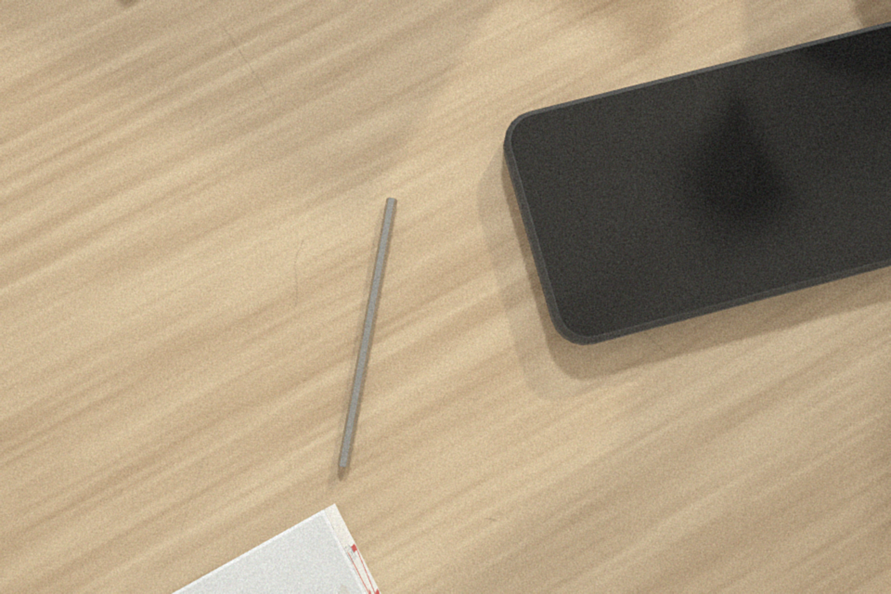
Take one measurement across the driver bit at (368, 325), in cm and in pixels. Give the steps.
Real size ≈ 8.3 cm
Opposite edges: (343, 466), (391, 198)
Size in the image = √((391 − 343)² + (466 − 198)²) = 272 px
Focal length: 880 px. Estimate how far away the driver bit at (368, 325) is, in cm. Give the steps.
Distance = focal length × real size ÷ size in the image = 880 × 8.3 ÷ 272 = 26.9 cm
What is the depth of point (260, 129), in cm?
28.0
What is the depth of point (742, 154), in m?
0.271
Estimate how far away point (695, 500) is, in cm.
26.1
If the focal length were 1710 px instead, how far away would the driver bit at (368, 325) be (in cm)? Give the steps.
Distance = focal length × real size ÷ size in the image = 1710 × 8.3 ÷ 272 = 52.2 cm
